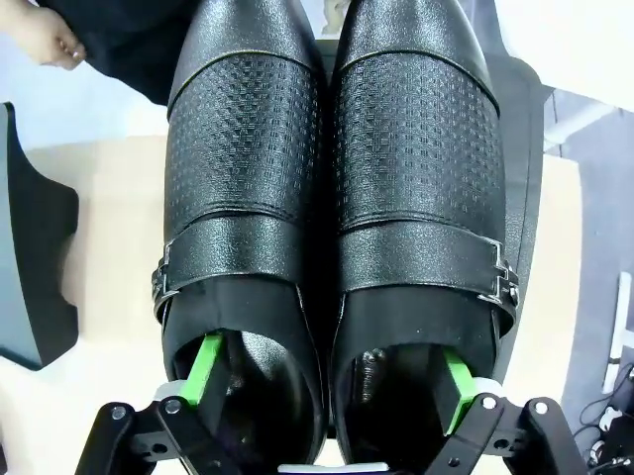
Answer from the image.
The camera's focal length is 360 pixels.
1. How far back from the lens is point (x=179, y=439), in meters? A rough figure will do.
0.08
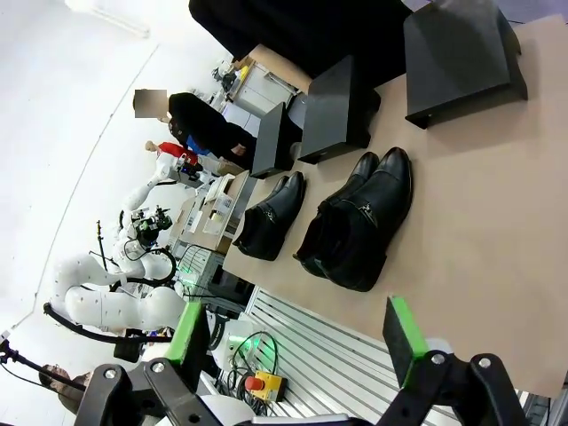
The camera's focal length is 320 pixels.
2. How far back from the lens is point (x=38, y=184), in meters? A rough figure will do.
3.95
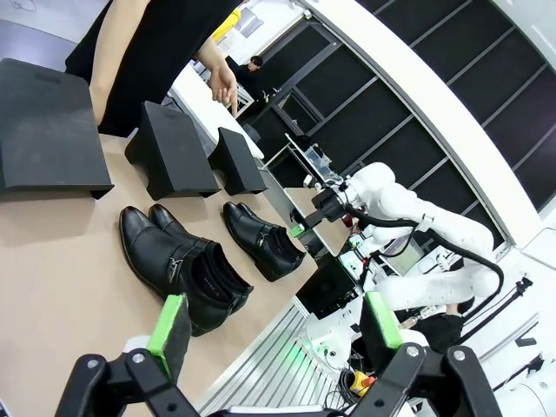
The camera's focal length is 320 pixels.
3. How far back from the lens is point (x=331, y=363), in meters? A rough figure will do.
1.01
